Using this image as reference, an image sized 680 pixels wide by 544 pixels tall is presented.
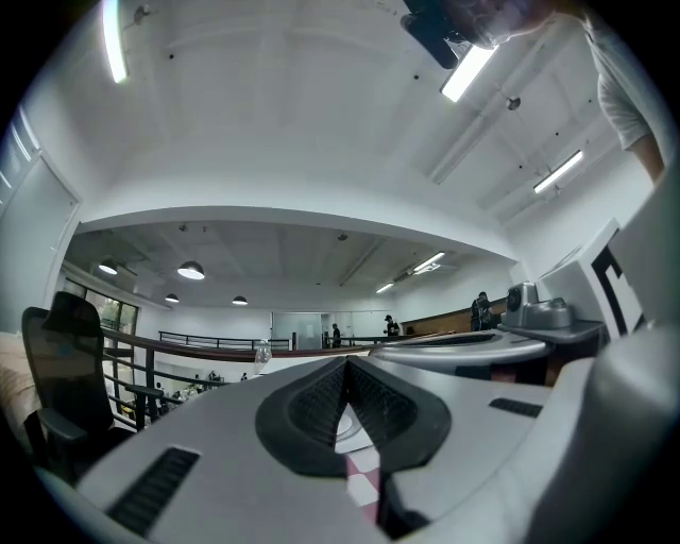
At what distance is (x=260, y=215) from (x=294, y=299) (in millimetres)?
5079

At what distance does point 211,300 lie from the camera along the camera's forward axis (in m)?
5.250

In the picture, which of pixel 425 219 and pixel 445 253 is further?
pixel 445 253

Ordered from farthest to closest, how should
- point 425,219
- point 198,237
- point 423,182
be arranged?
point 198,237 → point 423,182 → point 425,219

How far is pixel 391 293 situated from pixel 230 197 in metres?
6.889

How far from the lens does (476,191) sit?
244.7 centimetres

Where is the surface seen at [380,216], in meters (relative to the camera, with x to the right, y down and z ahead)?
(0.420, -0.646, 1.647)

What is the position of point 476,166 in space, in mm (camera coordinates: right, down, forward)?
(2348, -1920, 1976)

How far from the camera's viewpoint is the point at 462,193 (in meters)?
2.541

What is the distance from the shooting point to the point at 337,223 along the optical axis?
1581mm

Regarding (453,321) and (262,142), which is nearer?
(262,142)

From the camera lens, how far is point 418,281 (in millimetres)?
5855

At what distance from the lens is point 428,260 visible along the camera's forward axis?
13.902 feet

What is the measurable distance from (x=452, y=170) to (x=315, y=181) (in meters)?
2.182

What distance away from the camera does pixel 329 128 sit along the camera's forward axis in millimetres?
1738

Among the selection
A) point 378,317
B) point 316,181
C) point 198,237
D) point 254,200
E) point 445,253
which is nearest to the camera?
point 254,200

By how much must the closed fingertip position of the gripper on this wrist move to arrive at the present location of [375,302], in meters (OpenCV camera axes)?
(1.445, 1.094, 6.696)

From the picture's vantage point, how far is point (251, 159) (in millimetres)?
1490

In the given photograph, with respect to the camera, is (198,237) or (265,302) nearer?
(198,237)

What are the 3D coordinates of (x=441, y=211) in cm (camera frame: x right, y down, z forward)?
(150.8, -97.3, 211.3)

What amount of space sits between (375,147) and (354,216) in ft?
4.956

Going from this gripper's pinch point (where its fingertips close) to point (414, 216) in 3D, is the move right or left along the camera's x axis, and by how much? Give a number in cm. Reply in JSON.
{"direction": "right", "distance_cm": 90.5}

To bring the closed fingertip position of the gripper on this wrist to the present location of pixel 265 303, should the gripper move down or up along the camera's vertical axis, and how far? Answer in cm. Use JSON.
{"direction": "down", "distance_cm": 100.3}

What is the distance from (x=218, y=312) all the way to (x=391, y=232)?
22.137 ft

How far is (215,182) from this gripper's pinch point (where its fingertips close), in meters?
2.032

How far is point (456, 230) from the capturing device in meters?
2.057

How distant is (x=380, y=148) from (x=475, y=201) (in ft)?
7.799
